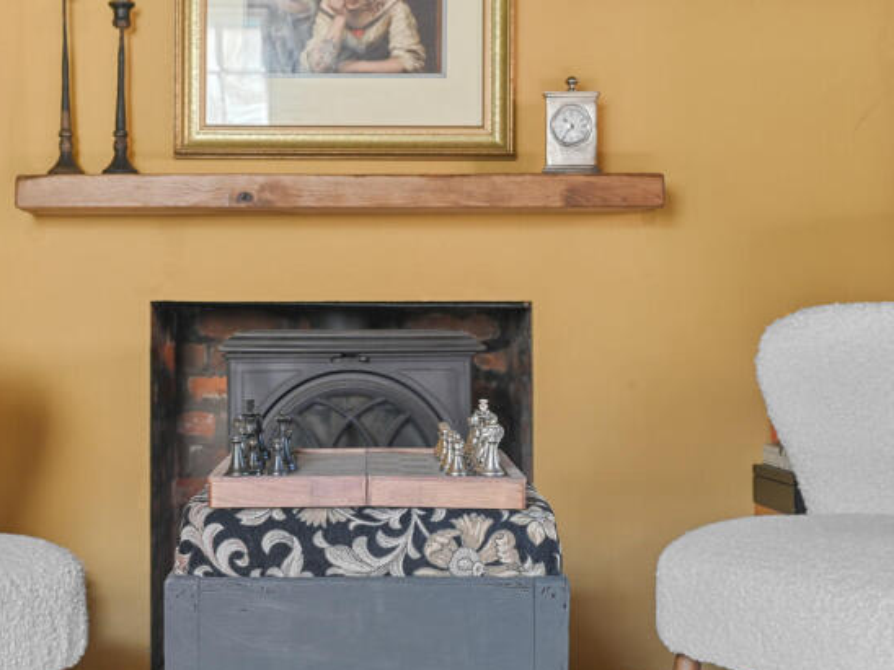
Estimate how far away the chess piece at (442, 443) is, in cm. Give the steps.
Opposite edges: (444, 421), (440, 461)
True size: about 7.5 cm
Size in the image = sqrt((444 - 440)^2 + (461 - 421)^2) = 40 px
Focal length: about 1480 px
Distance from the camera = focal length * true size / size in the image = 1480 * 7.5 / 40 = 277.5 cm
